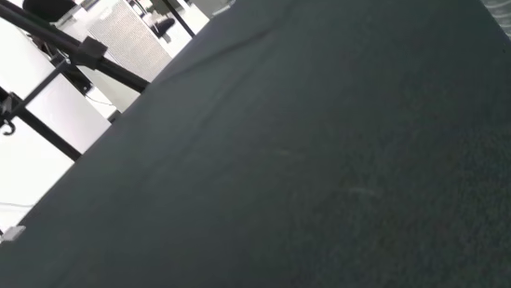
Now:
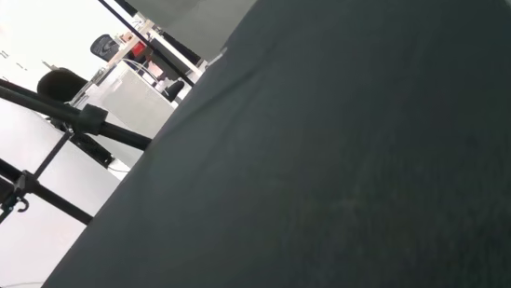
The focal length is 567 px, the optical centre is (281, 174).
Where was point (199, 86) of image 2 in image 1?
[202, 36]
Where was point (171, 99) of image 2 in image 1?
[160, 35]
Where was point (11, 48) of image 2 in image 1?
out of view
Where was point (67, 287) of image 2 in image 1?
[55, 219]
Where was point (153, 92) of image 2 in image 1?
[142, 26]
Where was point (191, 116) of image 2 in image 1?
[192, 68]
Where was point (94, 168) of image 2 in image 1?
[73, 95]
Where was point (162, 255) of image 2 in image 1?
[160, 205]
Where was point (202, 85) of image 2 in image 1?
[205, 36]
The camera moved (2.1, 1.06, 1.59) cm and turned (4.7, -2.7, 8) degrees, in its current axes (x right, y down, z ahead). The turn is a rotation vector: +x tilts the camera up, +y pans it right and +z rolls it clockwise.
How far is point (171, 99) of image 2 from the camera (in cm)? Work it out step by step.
In image 1: (160, 35)
Lens distortion: small
Without the rotation = (160, 35) rotated by (-4.7, 2.7, -8) degrees = (175, 100)
Shift in x = 175 - 171 = 4 px, too small to triangulate
Estimated depth: about 358.8 cm
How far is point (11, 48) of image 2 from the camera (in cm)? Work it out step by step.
In image 1: out of view, so can't triangulate
Estimated depth: about 647.8 cm
